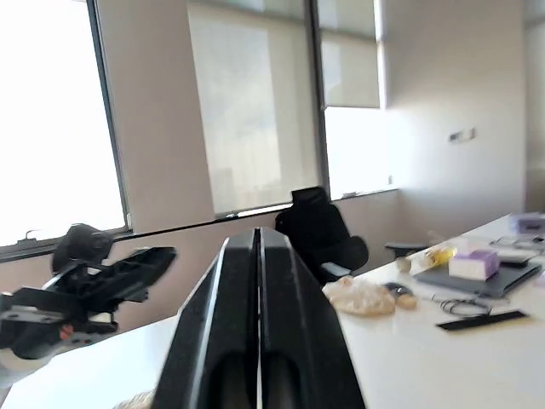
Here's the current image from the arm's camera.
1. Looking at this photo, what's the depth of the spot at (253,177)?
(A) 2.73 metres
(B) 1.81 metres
B
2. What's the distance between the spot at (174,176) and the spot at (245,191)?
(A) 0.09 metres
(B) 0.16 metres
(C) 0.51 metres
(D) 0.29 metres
C
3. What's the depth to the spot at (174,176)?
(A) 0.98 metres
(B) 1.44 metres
B
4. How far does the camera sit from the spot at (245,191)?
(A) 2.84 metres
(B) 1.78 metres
B
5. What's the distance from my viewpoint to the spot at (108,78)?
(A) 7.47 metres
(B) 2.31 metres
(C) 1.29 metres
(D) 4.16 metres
C
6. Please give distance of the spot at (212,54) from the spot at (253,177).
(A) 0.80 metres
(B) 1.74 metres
A
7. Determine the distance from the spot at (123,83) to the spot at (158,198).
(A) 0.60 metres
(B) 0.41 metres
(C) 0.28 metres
A
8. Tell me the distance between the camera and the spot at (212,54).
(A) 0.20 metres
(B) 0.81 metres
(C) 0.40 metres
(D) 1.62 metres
D
